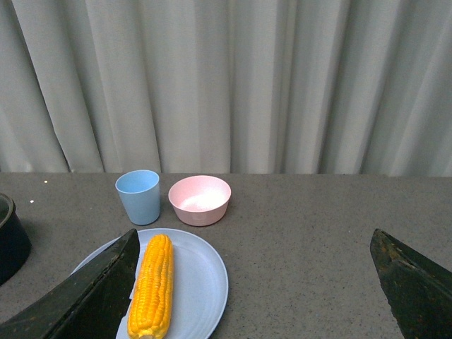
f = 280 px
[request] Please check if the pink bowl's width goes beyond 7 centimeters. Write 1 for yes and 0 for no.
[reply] 1
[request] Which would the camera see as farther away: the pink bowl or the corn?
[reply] the pink bowl
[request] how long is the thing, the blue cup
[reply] approx. 10.3 centimeters
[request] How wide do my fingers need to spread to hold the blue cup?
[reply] approx. 6.7 centimeters
